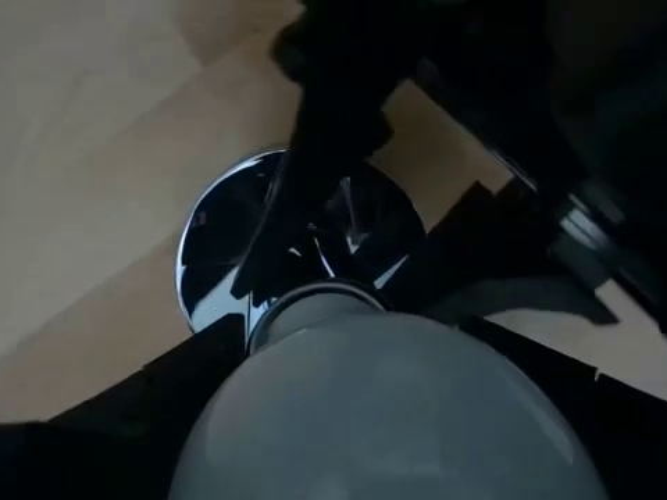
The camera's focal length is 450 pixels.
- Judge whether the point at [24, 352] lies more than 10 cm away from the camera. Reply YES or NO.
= YES
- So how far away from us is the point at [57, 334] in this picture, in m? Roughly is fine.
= 0.18
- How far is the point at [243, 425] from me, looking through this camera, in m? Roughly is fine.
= 0.06
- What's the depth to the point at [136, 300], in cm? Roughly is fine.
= 18
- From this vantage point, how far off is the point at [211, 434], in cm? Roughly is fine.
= 6
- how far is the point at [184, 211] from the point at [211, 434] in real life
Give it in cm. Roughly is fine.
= 13
